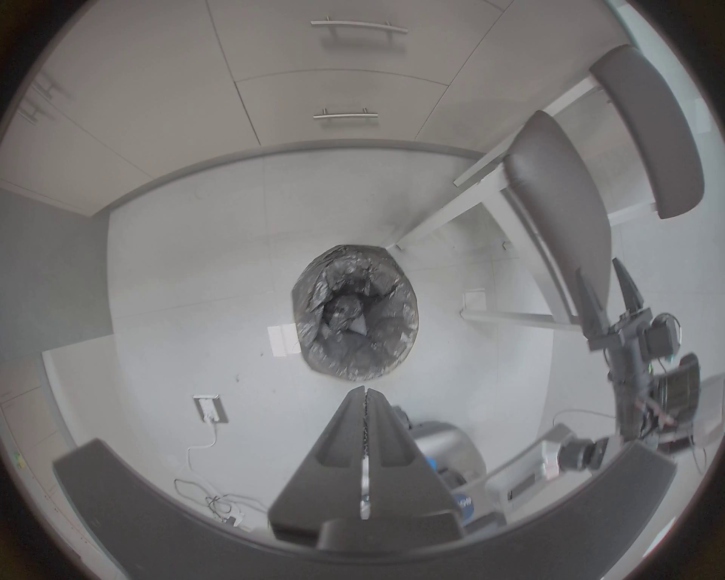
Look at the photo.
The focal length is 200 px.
In camera coordinates, point <292, 441> has a depth of 566 mm.
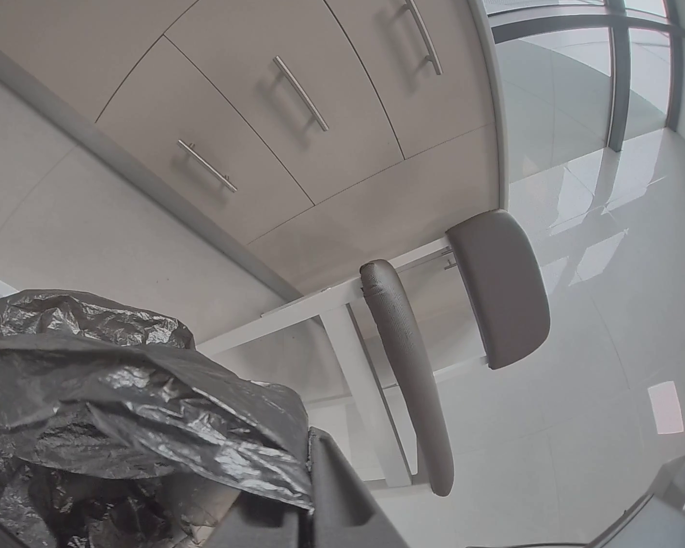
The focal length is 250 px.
In camera coordinates, point <490, 444> has a depth of 758 mm.
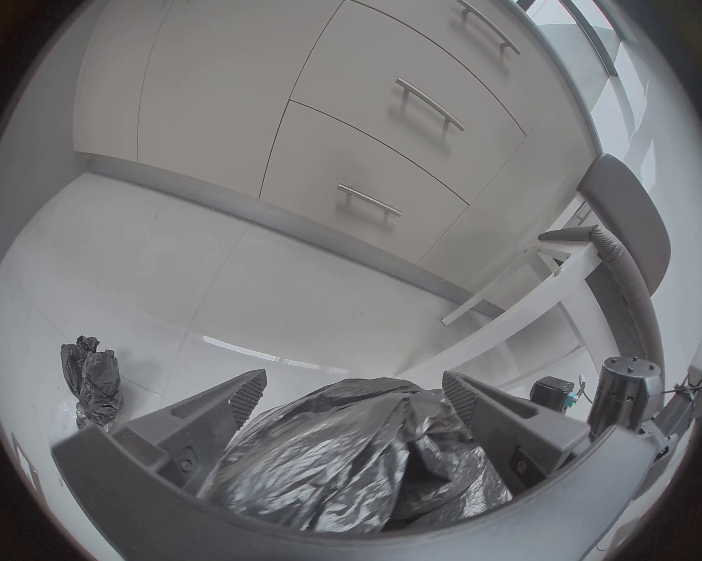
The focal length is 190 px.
In camera coordinates, point <216, 220> has a depth of 431 mm.
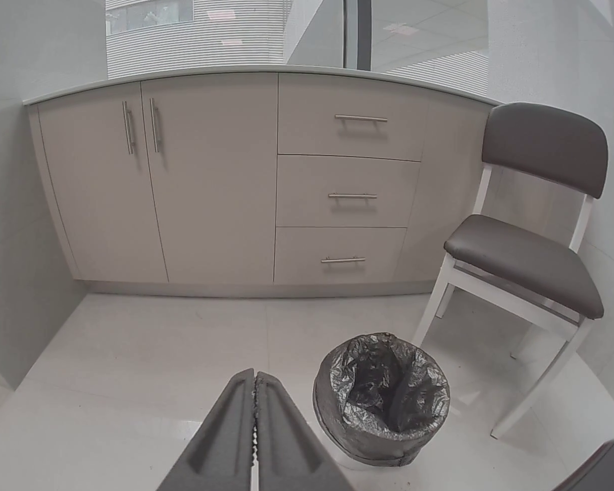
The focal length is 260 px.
In camera coordinates, point <362, 266> has a depth of 933 mm.
